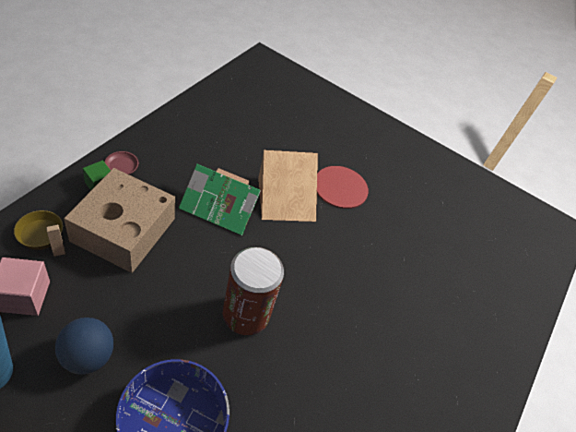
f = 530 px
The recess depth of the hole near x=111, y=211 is 23 mm.
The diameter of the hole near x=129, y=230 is 30 mm.
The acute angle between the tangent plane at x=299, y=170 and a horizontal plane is 37°.
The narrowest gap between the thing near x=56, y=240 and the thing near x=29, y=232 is 5 mm.
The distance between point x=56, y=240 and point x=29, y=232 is 69 mm.
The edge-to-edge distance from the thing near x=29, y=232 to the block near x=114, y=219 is 10 mm.
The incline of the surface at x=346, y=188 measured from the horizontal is 0°.
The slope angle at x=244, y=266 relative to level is 0°.
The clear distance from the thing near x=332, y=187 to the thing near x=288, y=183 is 8 mm.
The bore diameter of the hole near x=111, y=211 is 32 mm.
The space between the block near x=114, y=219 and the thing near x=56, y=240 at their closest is 15 mm.
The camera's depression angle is 50°.
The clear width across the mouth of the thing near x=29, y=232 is 62 mm.
